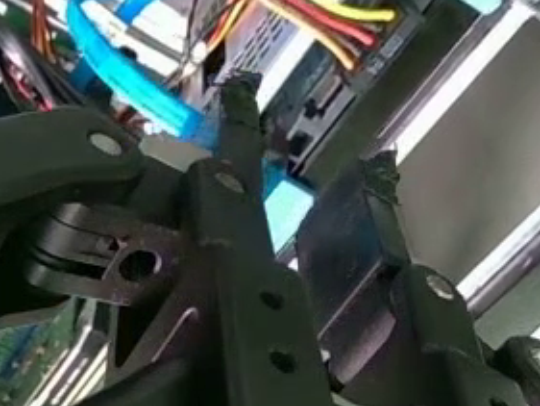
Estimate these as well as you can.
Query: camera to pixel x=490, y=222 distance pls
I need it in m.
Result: 0.260 meters.
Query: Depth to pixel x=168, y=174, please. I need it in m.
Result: 0.118 meters.
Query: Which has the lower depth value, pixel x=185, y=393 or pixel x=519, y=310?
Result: Pixel x=185, y=393.
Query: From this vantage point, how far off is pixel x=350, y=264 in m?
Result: 0.132 meters.
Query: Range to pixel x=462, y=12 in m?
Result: 0.191 meters.
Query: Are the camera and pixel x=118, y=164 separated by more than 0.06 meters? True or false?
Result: True.
